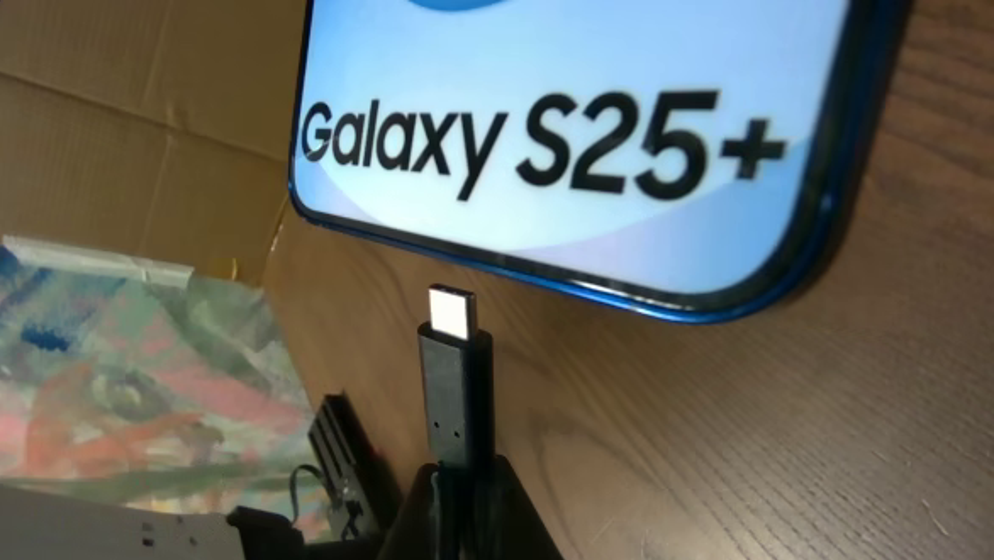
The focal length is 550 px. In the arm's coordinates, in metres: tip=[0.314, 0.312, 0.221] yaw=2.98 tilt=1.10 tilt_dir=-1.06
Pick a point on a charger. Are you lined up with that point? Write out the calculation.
Charger: pixel (458, 382)
Going straight down, the gripper lands at: (865, 501)
Gap right in the image ≈ 0.011 m (as if seen from straight overhead; perspective puts the point's pixel left of the landing spot)
Gap up in the image ≈ 0.019 m
Image right, in the arm's axes = (cos(yaw), sin(yaw)) = (cos(2.98), sin(2.98)) = (-0.987, 0.161)
Image up, in the arm's axes = (-sin(yaw), cos(yaw)) = (-0.161, -0.987)
Move = gap right * image right + gap up * image up = 0.011 * (-0.987, 0.161) + 0.019 * (-0.161, -0.987) = (-0.014, -0.017) m
New position = tip + move = (0.314, 0.312) + (-0.014, -0.017) = (0.300, 0.295) m
Distance to move = sqrt((-0.014)^2 + (-0.017)^2) = 0.022 m
Lined up (within 0.02 m)? 0.022 >= 0.02, so no
